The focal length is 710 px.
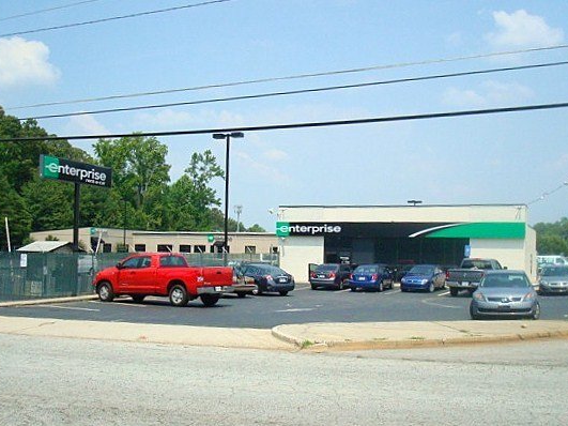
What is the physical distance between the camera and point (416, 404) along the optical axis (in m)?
9.10

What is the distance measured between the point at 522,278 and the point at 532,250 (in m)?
35.8

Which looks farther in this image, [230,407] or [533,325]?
[533,325]

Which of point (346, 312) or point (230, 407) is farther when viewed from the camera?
point (346, 312)

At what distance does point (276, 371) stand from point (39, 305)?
16409 millimetres

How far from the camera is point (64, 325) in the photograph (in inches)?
740

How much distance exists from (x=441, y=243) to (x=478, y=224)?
3735 mm

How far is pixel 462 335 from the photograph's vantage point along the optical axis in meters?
16.1

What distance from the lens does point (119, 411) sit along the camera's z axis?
8572 mm

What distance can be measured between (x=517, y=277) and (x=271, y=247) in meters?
49.5

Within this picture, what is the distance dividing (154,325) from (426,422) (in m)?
11.8

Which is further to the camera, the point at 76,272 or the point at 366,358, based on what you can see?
the point at 76,272

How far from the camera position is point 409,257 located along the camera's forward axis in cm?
5324

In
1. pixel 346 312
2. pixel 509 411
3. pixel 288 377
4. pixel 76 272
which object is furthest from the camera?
pixel 76 272

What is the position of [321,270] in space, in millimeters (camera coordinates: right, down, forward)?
(2178, 3331, 41123)

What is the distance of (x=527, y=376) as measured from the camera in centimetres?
1135

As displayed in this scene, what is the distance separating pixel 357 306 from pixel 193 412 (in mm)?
19613

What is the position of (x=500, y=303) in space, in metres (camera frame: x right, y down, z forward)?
(6.09, 2.55, 19.92)

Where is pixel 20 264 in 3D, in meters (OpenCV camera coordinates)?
(-10.07, 1.99, 27.07)

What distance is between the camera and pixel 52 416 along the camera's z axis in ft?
27.2

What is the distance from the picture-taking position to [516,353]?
46.0 feet

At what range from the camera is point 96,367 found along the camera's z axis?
1195 centimetres

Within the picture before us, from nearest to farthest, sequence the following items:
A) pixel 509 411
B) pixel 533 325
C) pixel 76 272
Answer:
pixel 509 411
pixel 533 325
pixel 76 272
